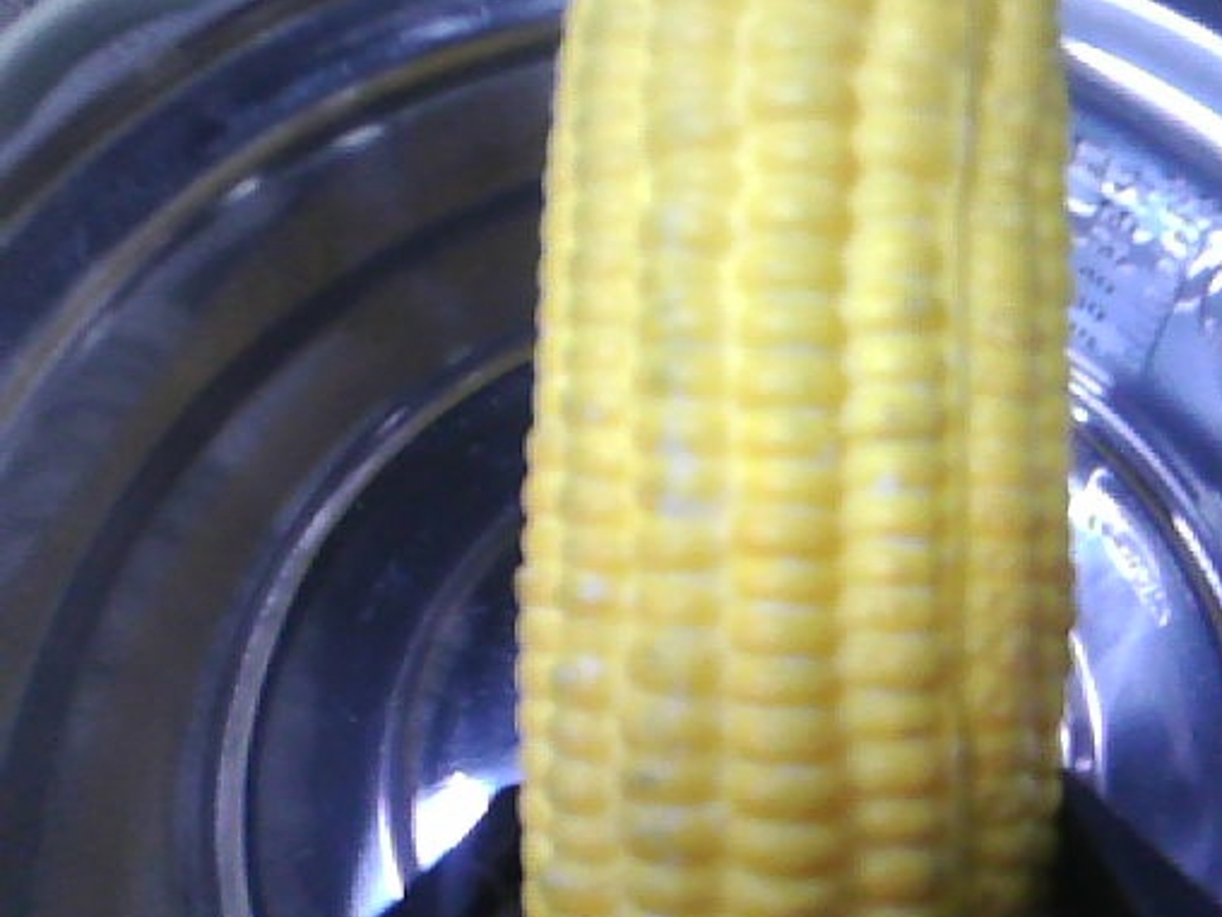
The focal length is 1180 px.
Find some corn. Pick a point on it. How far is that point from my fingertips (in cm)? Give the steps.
Where the fingertips would meet: at (792, 865), depth: about 11.7 cm
Corn: at (795, 578), depth: about 7.7 cm
Ahead = object depth - fingertip depth = 7.7 - 11.7 = -4.0 cm
Right of the fingertips: about -0.1 cm
Down from the fingertips: about -2.9 cm
Straight-line distance = sqrt(ahead^2 + right^2 + down^2) = sqrt((-4.0)^2 + (-0.1)^2 + (-2.9)^2) = 4.9 cm
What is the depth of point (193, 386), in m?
0.18
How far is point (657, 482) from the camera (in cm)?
7.9
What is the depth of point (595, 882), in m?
0.08
